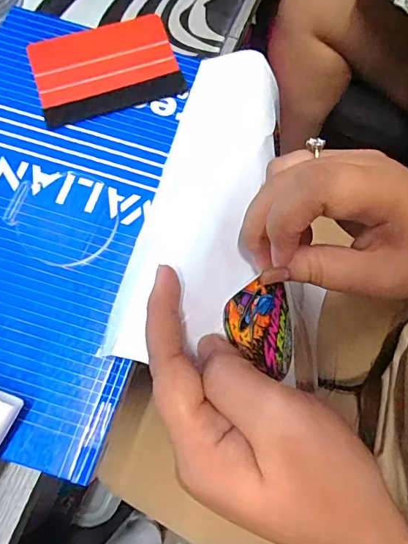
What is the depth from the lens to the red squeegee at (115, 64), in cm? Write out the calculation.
Edges: (36, 87), (173, 51)
Actual size across the line of sight ≈ 10.3 cm
Size in pixels = √((173 - 36)² + (87 - 51)²) = 142 px
Focal length ≈ 440 px
Depth = focal length · actual size / size in pixels = 440 · 10.3 / 142 = 31.9 cm
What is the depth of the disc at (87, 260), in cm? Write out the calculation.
Edges: (3, 218), (119, 218)
Actual size across the line of sight ≈ 7.5 cm
Size in pixels = 119 - 3 = 116 px
Depth = focal length · actual size / size in pixels = 440 · 7.5 / 116 = 28.4 cm
